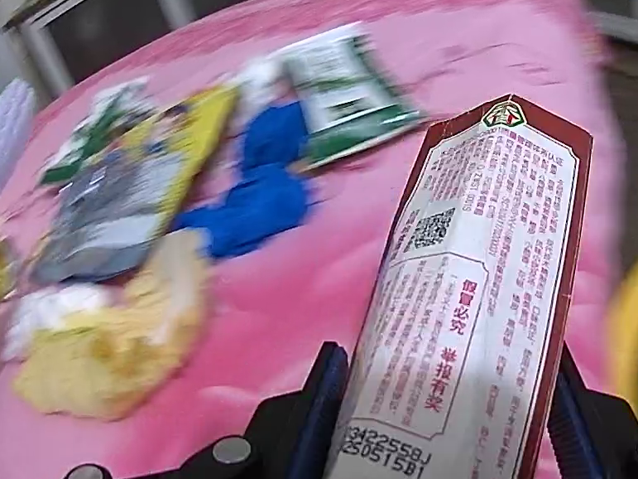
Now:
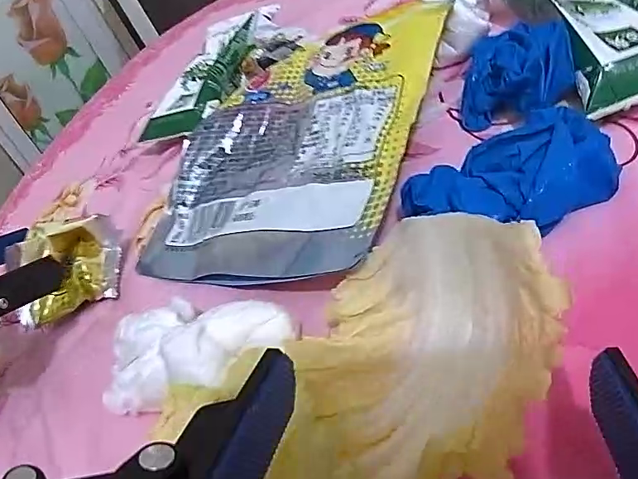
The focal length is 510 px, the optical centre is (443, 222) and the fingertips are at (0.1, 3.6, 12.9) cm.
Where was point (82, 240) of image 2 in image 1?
out of view
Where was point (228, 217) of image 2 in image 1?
[84, 239]
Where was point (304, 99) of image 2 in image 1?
[139, 159]
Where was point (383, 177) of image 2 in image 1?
[168, 211]
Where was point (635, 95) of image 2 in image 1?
[343, 151]
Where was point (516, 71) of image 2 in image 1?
[261, 138]
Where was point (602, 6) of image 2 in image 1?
[350, 83]
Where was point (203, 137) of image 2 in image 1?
[76, 185]
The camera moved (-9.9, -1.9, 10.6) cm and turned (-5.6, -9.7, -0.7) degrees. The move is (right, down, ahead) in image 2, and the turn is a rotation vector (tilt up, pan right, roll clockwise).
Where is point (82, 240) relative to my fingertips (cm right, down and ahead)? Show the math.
Match in image 1: out of view, so can't triangulate
Depth by eye ≈ 25.1 cm
Right of the camera ≈ -21.8 cm
Down from the camera ≈ 1.1 cm
From the fingertips = (right, down, depth) - fingertips = (-21.8, 1.1, 25.1) - (0.1, 3.6, 12.9) = (-21.9, -2.5, 12.2) cm
Would the fingertips close on that exact spot? no
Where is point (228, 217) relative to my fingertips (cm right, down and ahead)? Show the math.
Match in image 1: (84, 239)
Lens distortion: too large to triangulate
Depth by eye ≈ 23.5 cm
Right of the camera ≈ -10.6 cm
Down from the camera ≈ -0.3 cm
From the fingertips = (right, down, depth) - fingertips = (-10.6, -0.3, 23.5) - (0.1, 3.6, 12.9) = (-10.7, -3.9, 10.6) cm
Would the fingertips close on that exact spot? no
